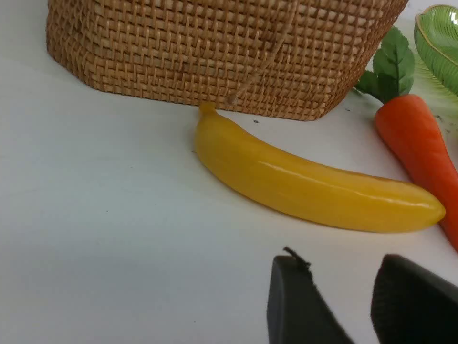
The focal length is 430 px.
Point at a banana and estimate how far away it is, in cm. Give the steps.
Pixel: (313, 187)
Edges: (194, 137), (424, 229)
Apparent span = sqrt((424 - 194)**2 + (229 - 137)**2) = 248 px
Actual span ~ 16.6 cm
Distance = focal length * actual span / apparent span = 430 * 16.6 / 248 = 28.8 cm
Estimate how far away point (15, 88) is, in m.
0.31
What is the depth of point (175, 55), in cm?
30.9
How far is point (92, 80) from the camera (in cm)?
32.4
